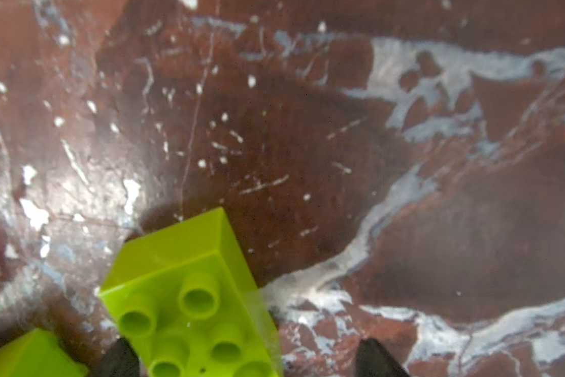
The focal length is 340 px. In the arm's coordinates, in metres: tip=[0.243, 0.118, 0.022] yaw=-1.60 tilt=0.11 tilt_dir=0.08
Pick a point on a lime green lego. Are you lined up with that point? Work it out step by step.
Lime green lego: at (181, 300)
Where the gripper would land: (238, 354)
Error right in the picture: about -0.013 m
Error up in the picture: about 0.024 m
Picture right, in the arm's axes = (cos(yaw), sin(yaw)) = (cos(-1.60), sin(-1.60)) = (-0.029, -1.000)
Picture up, in the arm's axes = (-sin(yaw), cos(yaw)) = (1.000, -0.029)
Move = error right * picture right + error up * picture up = -0.013 * (-0.029, -1.000) + 0.024 * (1.000, -0.029) = (0.024, 0.012) m
New position = tip + move = (0.243, 0.118) + (0.024, 0.012) = (0.267, 0.130) m
Distance to move = sqrt(0.024^2 + 0.012^2) = 0.027 m
Lined up (within 0.02 m)? 0.027 >= 0.02, so no
